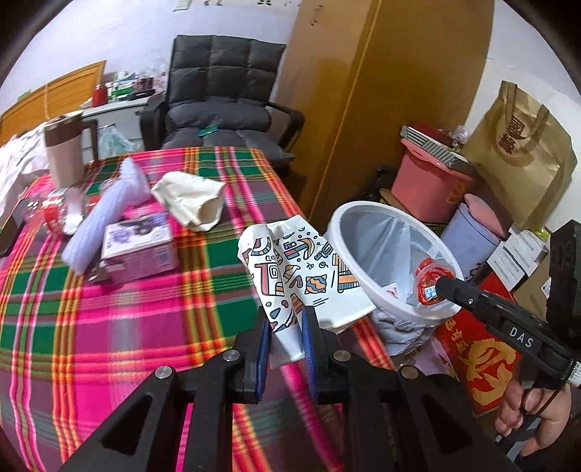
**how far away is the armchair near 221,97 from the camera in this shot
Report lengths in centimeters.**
67.4 centimeters

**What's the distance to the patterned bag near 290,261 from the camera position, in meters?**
0.140 meters

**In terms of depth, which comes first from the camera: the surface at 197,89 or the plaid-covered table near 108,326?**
the plaid-covered table near 108,326

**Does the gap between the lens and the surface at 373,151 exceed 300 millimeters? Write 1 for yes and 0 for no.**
1

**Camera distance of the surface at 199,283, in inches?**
7.5 inches

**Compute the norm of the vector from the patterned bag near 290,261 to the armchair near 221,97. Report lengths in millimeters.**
845 millimeters

